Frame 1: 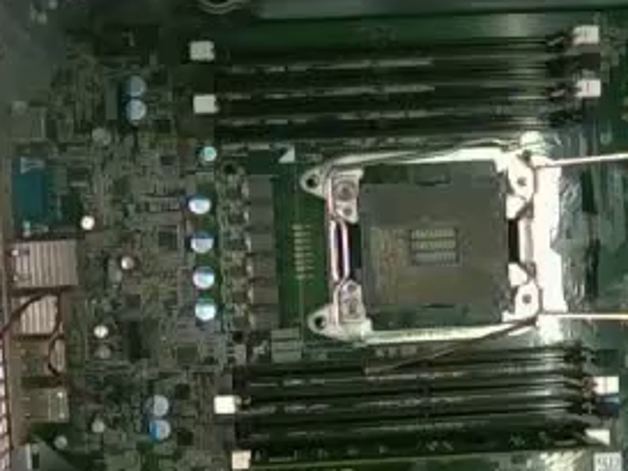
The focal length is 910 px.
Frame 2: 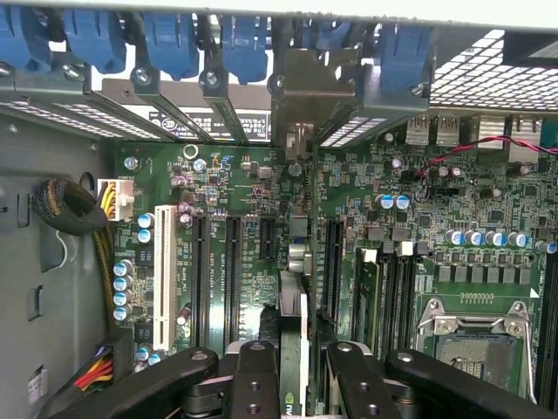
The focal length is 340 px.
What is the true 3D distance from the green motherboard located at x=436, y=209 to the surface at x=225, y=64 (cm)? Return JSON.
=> {"estimate_cm": 17.2}
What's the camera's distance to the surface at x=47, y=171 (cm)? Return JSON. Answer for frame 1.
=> {"estimate_cm": 35.0}
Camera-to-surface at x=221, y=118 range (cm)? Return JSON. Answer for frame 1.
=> {"estimate_cm": 35.2}
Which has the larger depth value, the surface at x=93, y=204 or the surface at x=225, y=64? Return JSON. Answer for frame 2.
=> {"estimate": "surface at x=93, y=204"}
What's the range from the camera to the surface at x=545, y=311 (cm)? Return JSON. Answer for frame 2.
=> {"estimate_cm": 22.1}
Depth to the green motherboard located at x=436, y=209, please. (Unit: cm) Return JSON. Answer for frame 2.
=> {"estimate_cm": 21.5}
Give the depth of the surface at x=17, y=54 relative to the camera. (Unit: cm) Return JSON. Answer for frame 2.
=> {"estimate_cm": 8.9}
